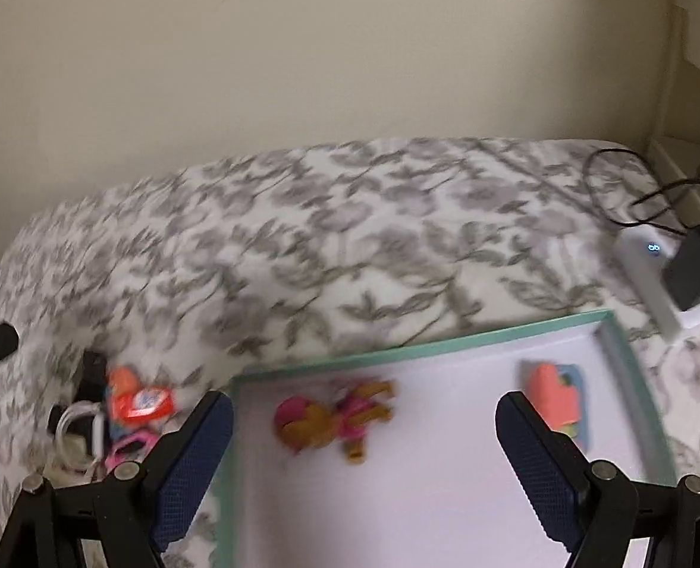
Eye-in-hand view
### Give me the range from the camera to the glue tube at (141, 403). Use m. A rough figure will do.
0.24 metres

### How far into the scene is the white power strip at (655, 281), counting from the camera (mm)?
229 millimetres

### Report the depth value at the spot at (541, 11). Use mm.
318 millimetres

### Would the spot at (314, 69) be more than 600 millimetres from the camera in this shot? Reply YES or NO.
NO

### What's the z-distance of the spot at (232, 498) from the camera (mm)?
199 millimetres

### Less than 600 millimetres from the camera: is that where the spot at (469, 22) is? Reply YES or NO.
YES

